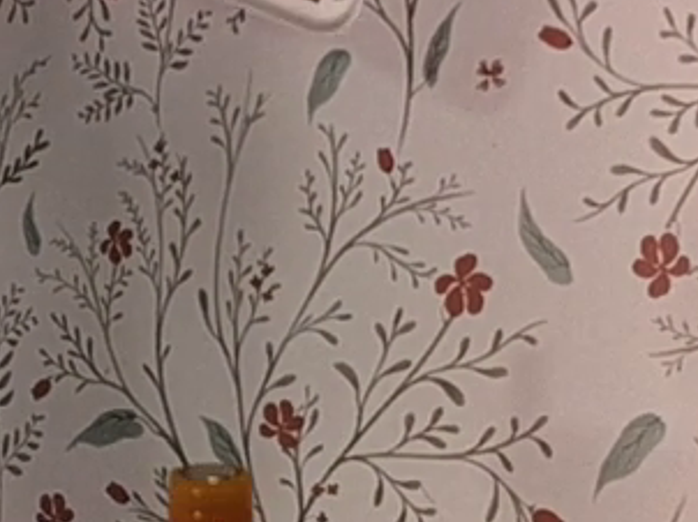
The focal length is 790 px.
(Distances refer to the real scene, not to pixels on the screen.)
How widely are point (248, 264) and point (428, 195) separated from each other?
64mm

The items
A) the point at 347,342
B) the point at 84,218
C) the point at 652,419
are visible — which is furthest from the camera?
the point at 84,218

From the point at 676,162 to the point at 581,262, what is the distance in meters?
0.04

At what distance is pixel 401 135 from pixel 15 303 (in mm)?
157

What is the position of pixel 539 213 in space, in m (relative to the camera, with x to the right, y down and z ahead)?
(0.060, -0.015, 0.245)

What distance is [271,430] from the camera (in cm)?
25.5

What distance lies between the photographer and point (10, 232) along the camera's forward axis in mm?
285

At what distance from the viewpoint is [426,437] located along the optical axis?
244 mm

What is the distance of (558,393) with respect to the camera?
23.7 cm

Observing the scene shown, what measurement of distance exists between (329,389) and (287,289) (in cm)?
3.5

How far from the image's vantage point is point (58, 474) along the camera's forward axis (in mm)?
269

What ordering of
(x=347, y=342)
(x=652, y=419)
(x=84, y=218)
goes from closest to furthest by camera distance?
(x=652, y=419)
(x=347, y=342)
(x=84, y=218)

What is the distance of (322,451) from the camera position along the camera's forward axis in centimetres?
25.1

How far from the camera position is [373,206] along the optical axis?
0.26m

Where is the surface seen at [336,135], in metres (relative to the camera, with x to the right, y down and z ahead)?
(-0.004, -0.042, 0.262)

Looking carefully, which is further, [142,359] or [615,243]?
[142,359]

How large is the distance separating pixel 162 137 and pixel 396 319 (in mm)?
106

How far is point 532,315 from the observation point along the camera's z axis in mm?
242

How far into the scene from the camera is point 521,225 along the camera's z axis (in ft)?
0.81

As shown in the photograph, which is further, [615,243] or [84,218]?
[84,218]

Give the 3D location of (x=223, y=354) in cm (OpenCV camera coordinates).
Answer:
(-4.2, 3.1, 26.1)

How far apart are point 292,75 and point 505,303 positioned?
0.345 ft

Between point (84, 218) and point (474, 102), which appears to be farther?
point (84, 218)
